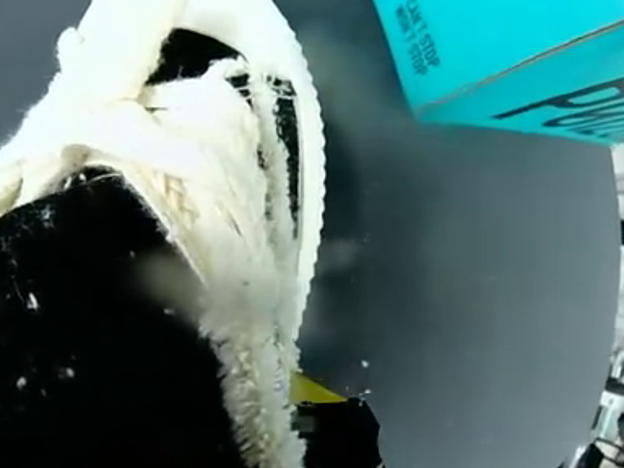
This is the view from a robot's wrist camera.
In this picture, how far from the camera is point (359, 142)? Use cm. -> About 18.6 cm
what depth is point (415, 405) at
Use cm. -> About 19.8 cm
For point (325, 382) and point (499, 371), which is farther from the camera? -> Point (499, 371)
I'm checking: point (494, 18) further than 8 cm from the camera? Reply YES or NO. -> YES
What's the depth of point (480, 218) in this frame? Use cm. -> About 21.8 cm
Distance from camera to point (439, 93): does it exceed 30 cm? Reply YES or NO. -> NO
Not the pixel distance, the real one: how far is point (439, 93) from point (359, 142)? Use cm. -> About 5.4 cm
how far between point (494, 18) and point (325, 382)
Use cm. -> About 20.3 cm
